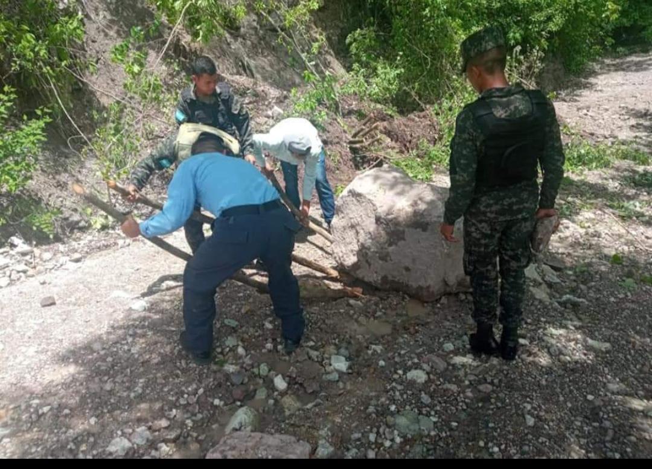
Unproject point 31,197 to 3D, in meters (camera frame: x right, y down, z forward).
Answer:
(-2.65, -0.33, 4.36)

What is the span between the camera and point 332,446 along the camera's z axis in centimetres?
223

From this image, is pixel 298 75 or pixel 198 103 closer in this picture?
pixel 198 103

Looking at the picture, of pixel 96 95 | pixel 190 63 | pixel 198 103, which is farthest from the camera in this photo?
pixel 190 63

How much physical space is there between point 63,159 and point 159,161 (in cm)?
224

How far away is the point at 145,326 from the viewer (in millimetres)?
3090

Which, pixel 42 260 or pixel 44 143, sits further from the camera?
pixel 44 143

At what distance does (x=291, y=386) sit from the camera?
2668 millimetres

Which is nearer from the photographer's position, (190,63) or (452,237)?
(452,237)

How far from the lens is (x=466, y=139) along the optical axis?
7.50 feet

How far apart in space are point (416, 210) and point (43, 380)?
241 cm

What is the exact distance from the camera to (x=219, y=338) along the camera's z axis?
118 inches

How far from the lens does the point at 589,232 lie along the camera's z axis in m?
4.45

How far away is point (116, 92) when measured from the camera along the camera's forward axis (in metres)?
5.52

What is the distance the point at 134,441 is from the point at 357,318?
1532 millimetres

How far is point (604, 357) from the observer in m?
2.80

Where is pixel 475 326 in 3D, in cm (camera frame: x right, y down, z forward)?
(96, 59, 312)

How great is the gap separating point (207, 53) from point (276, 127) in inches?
127

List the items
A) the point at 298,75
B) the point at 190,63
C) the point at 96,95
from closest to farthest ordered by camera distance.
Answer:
the point at 96,95, the point at 190,63, the point at 298,75

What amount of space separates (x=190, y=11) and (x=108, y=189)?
2.50 m

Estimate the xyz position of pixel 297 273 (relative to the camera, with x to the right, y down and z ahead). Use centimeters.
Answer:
(-23, 31, 383)

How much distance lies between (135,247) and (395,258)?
93.2 inches

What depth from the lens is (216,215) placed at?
2.56 m
